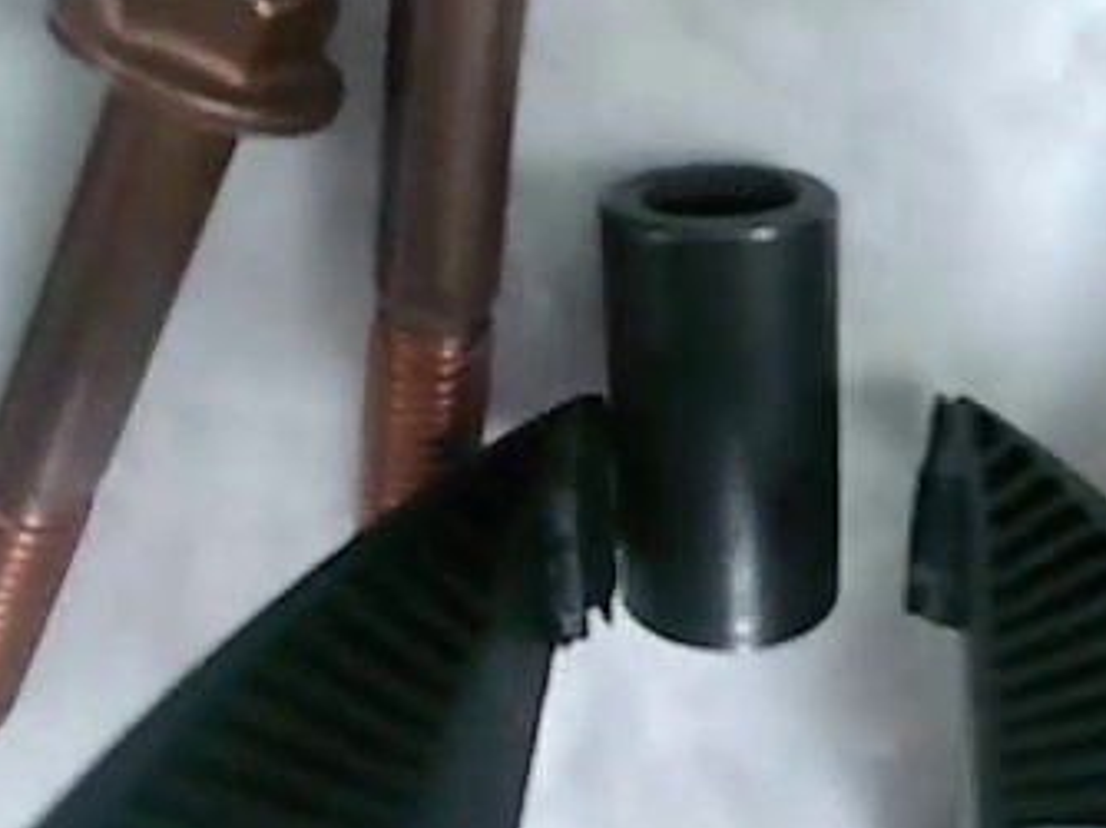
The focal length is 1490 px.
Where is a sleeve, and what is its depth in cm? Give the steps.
Location: (723, 409)
Edge pixels: (717, 163), (726, 646)
Size in pixels = √((726 − 717)² + (646 − 163)²) = 483 px
Actual size ≈ 3.9 cm
Distance from the camera = focal length × actual size / size in pixels = 1490 × 3.9 / 483 = 12.0 cm
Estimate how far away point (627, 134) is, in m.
0.119
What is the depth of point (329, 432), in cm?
12.7
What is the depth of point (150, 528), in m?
0.129
